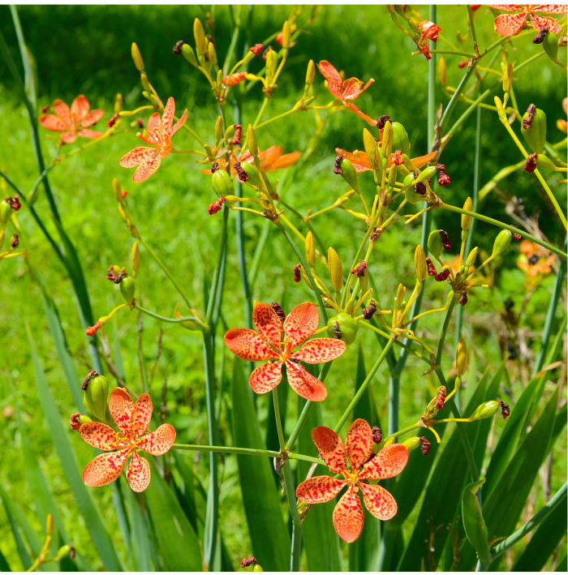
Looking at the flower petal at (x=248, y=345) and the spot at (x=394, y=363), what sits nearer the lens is the flower petal at (x=248, y=345).
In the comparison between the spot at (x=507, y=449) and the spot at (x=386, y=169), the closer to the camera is the spot at (x=386, y=169).
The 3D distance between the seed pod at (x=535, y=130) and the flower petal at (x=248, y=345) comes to 19 cm.
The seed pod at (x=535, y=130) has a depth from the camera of 52 cm.
